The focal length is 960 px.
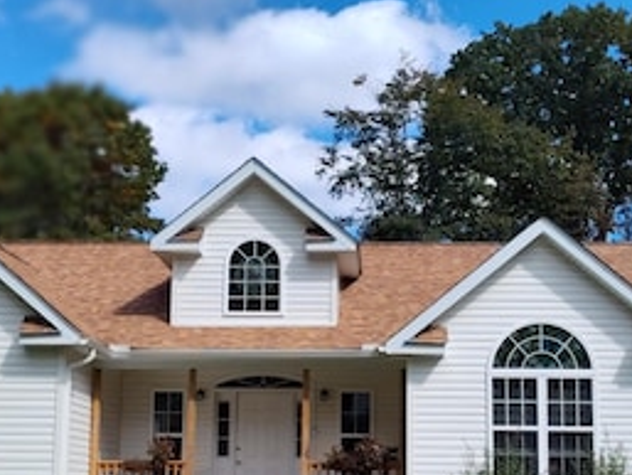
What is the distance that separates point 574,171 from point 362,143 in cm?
719

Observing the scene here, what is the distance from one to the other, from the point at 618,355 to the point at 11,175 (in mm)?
13113

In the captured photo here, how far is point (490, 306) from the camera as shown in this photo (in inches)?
552

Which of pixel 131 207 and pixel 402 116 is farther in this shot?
pixel 402 116

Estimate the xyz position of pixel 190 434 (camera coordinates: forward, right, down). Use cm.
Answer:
(1455, -193, 304)

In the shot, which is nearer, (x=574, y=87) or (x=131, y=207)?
(x=131, y=207)

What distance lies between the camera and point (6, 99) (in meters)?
1.72

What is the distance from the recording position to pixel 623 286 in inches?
539

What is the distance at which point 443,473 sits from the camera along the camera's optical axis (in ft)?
44.5

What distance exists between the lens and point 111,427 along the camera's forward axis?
15.7 metres

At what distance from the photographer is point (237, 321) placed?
51.1 ft

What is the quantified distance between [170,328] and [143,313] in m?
0.89

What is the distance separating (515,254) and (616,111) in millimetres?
22837

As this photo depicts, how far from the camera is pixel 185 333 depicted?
1520 centimetres

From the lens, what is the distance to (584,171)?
106 feet

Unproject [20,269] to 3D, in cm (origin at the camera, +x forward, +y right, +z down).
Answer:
(1408, -431, 49)

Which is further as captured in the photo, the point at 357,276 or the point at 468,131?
the point at 468,131

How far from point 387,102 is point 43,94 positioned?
32315mm

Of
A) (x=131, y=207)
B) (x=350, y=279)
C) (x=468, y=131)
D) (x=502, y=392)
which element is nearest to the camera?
(x=131, y=207)

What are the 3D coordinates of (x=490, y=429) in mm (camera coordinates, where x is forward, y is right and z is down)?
(13592, 2517, 2768)

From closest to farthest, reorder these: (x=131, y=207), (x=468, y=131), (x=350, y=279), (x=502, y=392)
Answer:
1. (x=131, y=207)
2. (x=502, y=392)
3. (x=350, y=279)
4. (x=468, y=131)

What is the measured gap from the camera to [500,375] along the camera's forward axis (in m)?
13.7

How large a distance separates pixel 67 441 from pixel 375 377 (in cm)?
517
